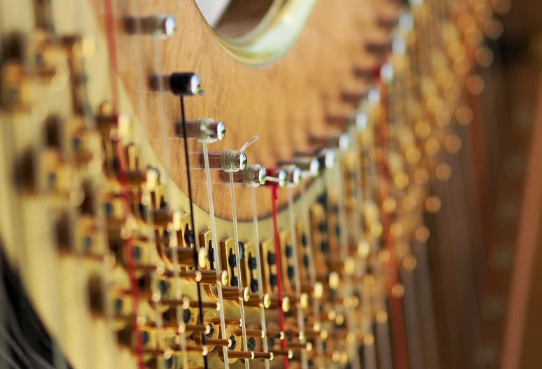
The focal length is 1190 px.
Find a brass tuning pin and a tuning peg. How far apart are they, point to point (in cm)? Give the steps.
Brass tuning pin: pixel (202, 130), depth ≈ 48.9 cm
Tuning peg: pixel (177, 84), depth ≈ 47.6 cm
Difference in the image plane ≈ 2.0 cm
Depth difference = 48.9 − 47.6 = 1.3 cm
Distance = √(difference in the image plane² + depth difference²) = √(2.0² + 1.3²) = 2.4 cm
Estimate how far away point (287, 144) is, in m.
0.623
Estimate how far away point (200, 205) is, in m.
0.499
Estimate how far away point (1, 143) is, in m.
0.383
